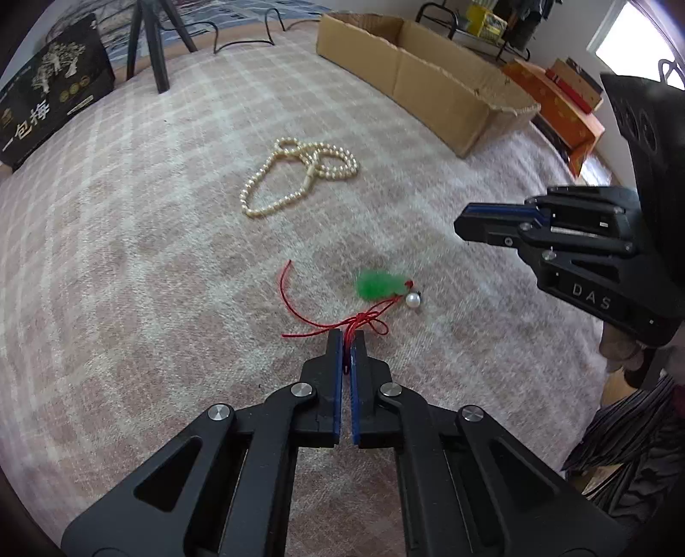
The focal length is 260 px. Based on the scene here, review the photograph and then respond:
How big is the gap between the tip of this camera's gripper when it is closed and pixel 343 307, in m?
0.017

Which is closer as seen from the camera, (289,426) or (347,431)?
(289,426)

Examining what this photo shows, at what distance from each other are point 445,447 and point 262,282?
0.114 meters

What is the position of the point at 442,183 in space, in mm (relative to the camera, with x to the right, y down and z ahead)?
(79, -69, 192)

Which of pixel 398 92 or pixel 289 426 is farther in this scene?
pixel 398 92

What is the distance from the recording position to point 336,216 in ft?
0.525

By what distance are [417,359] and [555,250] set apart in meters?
0.093

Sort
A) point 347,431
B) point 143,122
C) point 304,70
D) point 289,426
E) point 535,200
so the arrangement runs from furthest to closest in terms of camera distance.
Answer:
point 304,70 → point 143,122 → point 535,200 → point 347,431 → point 289,426

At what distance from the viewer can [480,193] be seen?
19.9 cm

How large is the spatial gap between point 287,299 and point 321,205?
6.3cm

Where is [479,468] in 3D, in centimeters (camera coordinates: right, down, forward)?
(3.3, 4.8, 4.4)

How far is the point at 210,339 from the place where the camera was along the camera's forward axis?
0.388 ft

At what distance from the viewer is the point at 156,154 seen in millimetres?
158

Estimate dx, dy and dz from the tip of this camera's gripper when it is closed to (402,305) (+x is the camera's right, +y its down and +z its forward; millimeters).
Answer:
(34, -15, 15)

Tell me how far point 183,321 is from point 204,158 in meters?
0.119

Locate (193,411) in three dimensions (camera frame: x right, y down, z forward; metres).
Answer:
(-0.075, 0.070, 0.102)

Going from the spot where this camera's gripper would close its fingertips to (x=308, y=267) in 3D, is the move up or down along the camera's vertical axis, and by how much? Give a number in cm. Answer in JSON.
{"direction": "up", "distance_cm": 3.7}

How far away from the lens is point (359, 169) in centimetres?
18.0

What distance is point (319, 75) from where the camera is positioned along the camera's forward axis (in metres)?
0.236

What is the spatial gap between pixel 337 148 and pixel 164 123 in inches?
6.60

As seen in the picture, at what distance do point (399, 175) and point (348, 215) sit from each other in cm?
5.8

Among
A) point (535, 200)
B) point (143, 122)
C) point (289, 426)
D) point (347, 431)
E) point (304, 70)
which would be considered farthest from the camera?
point (304, 70)

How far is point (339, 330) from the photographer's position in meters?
0.120

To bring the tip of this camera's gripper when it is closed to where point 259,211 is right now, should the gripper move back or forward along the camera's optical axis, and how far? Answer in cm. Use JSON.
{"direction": "forward", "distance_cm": 2.0}

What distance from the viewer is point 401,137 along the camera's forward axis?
205 millimetres

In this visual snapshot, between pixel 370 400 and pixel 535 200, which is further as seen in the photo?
pixel 535 200

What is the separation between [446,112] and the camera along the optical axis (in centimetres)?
19.1
